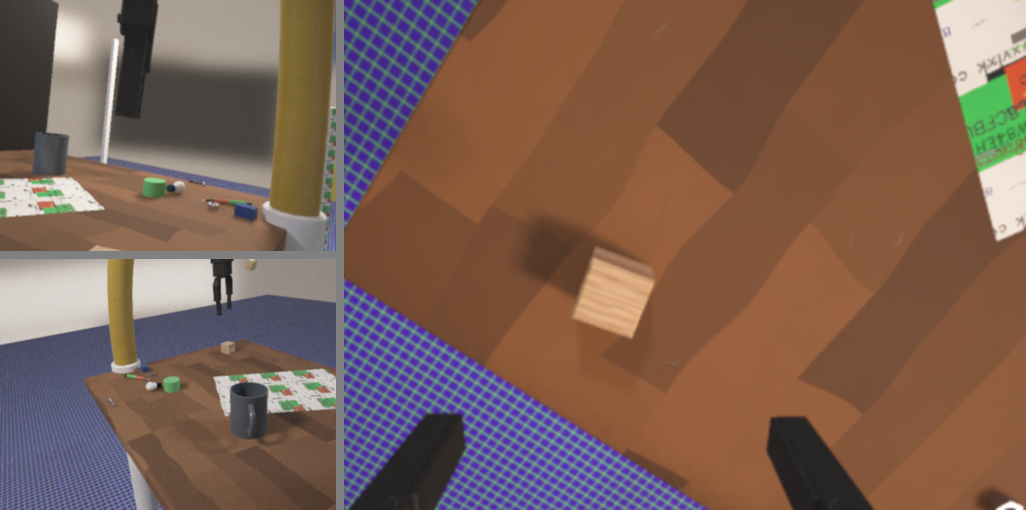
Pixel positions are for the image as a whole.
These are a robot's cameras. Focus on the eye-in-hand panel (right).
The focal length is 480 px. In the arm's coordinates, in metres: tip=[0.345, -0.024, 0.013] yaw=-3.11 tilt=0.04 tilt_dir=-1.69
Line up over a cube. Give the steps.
Cube: at (613, 293)
Going straight down, the gripper lands at: (618, 316)
Gap right in the image ≈ -0.003 m
Gap up in the image ≈ 0.012 m
Image right, in the arm's axes = (cos(yaw), sin(yaw)) = (cos(-3.11), sin(-3.11)) = (-1.000, -0.032)
Image up, in the arm's axes = (-sin(yaw), cos(yaw)) = (0.032, -1.000)
Move = gap right * image right + gap up * image up = -0.003 * (-1.000, -0.032) + 0.012 * (0.032, -1.000) = (0.003, -0.012) m
Target = tip + move = (0.345, -0.024) + (0.003, -0.012) = (0.348, -0.036) m
Length of the move = sqrt(0.003^2 + (-0.012)^2) = 0.012 m
Lined up to begin with (within 0.02 m)? 0.012 < 0.02, so yes
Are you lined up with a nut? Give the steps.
Nut: at (1003, 509)
Going straight down, the gripper lands at: (618, 316)
Gap right in the image ≈ 0.240 m
Gap up in the image ≈ -0.133 m
Image right, in the arm's axes = (cos(yaw), sin(yaw)) = (cos(-3.11), sin(-3.11)) = (-1.000, -0.032)
Image up, in the arm's axes = (-sin(yaw), cos(yaw)) = (0.032, -1.000)
Move = gap right * image right + gap up * image up = 0.240 * (-1.000, -0.032) + (-0.133) * (0.032, -1.000) = (-0.244, 0.125) m
Target = tip + move = (0.345, -0.024) + (-0.244, 0.125) = (0.101, 0.101) m
Length of the move = sqrt((-0.244)^2 + 0.125^2) = 0.274 m
Lined up (within 0.02 m)? 0.274 >= 0.02, so no
